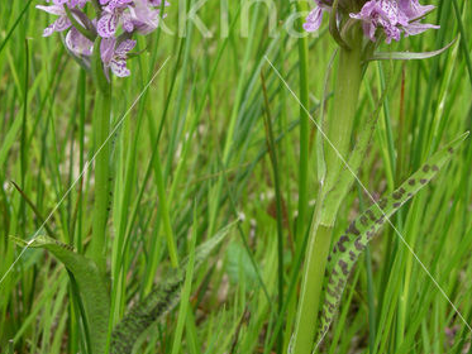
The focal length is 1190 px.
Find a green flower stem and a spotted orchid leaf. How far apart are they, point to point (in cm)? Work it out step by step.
Green flower stem: at (322, 228), depth ≈ 31.2 cm
Spotted orchid leaf: at (368, 233), depth ≈ 31.1 cm
Difference across the image ≈ 1.2 cm
Depth difference = 31.2 - 31.1 = 0.1 cm
Straight-line distance = sqrt(difference across the image^2 + depth difference^2) = sqrt(1.2^2 + 0.1^2) = 1.2 cm
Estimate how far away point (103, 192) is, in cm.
33.6
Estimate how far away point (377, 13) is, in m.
0.314
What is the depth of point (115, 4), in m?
0.333
